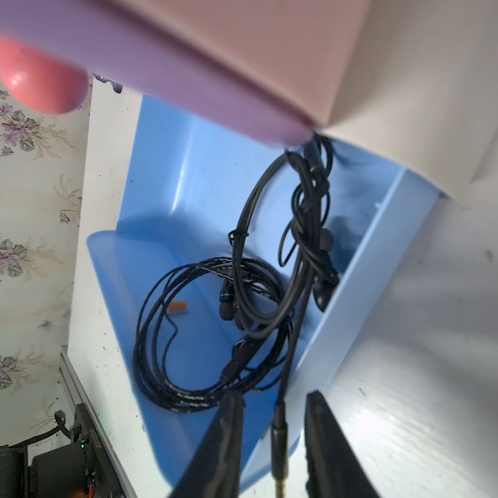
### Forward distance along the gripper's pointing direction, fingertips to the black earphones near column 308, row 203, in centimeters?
4.5 cm along the approach axis.

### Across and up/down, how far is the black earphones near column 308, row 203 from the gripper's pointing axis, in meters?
Shift 0.016 m right and 0.053 m up.

